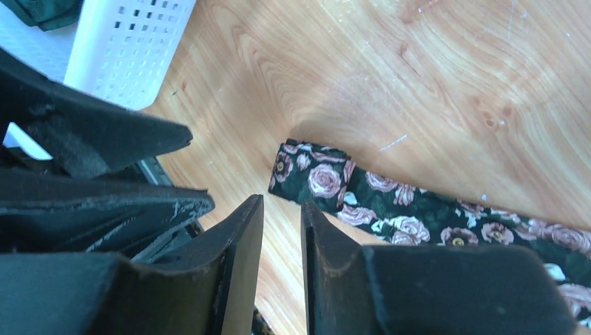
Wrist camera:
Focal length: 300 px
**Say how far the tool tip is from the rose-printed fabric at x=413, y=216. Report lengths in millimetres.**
Roughly 114 millimetres.

